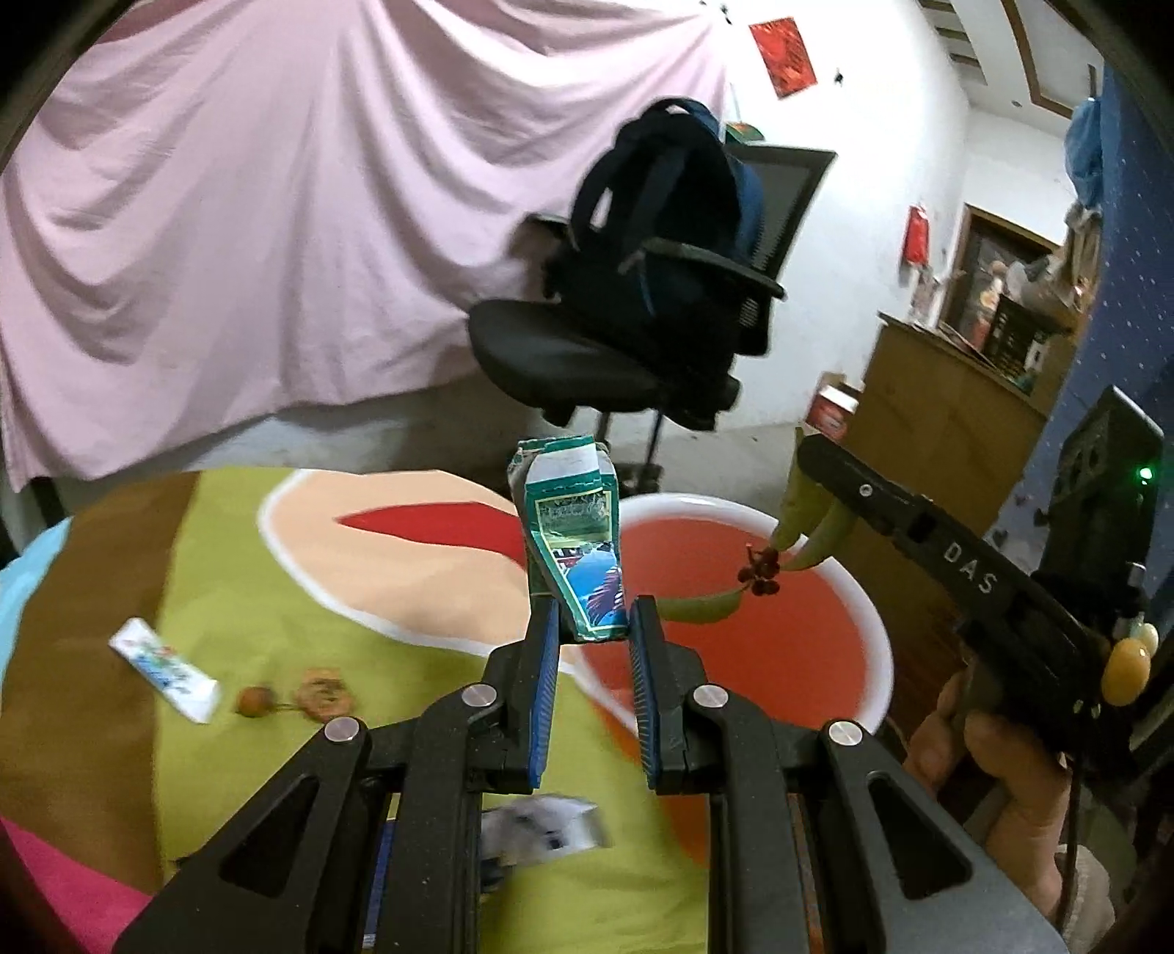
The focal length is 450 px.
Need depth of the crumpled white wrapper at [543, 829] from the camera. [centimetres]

10.3

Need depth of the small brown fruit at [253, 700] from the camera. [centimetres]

13.5

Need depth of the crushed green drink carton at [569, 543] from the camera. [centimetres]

13.0

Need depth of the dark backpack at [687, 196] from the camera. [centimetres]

55.0

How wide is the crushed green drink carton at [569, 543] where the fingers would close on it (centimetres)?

2.7

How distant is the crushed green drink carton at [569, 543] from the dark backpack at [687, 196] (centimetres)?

63.9

